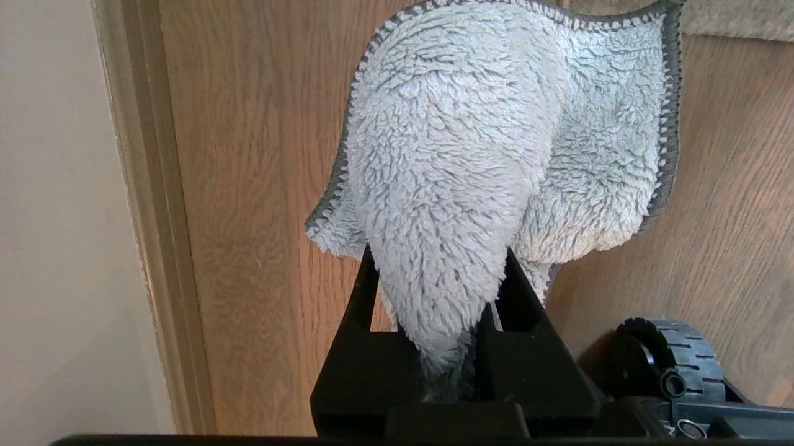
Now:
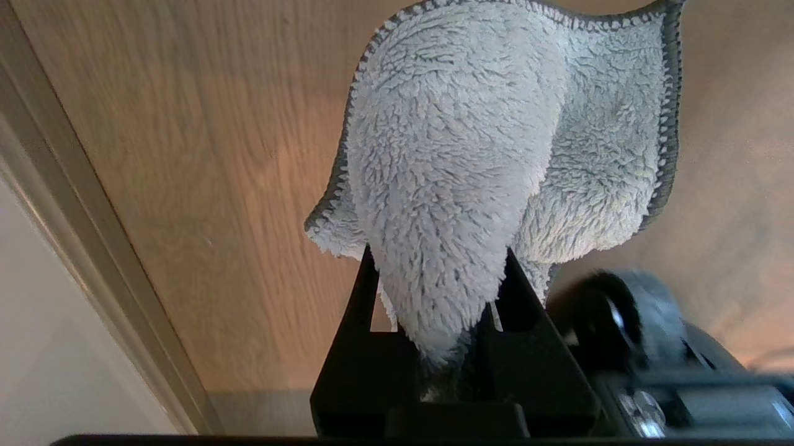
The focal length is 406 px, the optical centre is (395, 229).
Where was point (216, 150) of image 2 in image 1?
[283, 175]
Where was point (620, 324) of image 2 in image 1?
[653, 364]
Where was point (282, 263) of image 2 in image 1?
[321, 293]
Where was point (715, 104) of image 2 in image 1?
[708, 153]
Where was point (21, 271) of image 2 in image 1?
[113, 249]
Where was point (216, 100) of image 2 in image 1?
[291, 132]
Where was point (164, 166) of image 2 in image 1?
[238, 188]
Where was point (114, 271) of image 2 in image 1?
[175, 279]
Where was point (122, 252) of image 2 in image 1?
[185, 264]
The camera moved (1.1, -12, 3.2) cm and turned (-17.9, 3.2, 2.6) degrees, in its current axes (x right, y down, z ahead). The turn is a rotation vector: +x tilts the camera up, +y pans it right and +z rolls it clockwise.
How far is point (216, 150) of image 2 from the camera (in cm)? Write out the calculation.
Match in image 1: (283, 175)
Lens distortion: small
Without the rotation = (283, 175) rotated by (17.9, -3.2, -2.6) degrees = (240, 40)
Shift in y = 40 - 150 = -110 px
Pixels from centre = 40 - 229 = -189 px
Depth = (focal length * move down - pixels from centre * move ahead) / shift = (406 * (-12) - (-189) * 3.2) / (-110) = (-4872 - (-604.8)) / (-110) = -4267.2 / (-110) = 38.8 cm
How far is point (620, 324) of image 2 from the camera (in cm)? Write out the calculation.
Match in image 1: (653, 364)
Lens distortion: small
Without the rotation = (653, 364) rotated by (17.9, -3.2, -2.6) degrees = (614, 220)
Shift in y = 220 - 324 = -104 px
Pixels from centre = 220 - 229 = -9 px
Depth = (focal length * move down - pixels from centre * move ahead) / shift = (406 * (-12) - (-9) * 3.2) / (-104) = (-4872 - (-28.8)) / (-104) = -4843.2 / (-104) = 46.6 cm
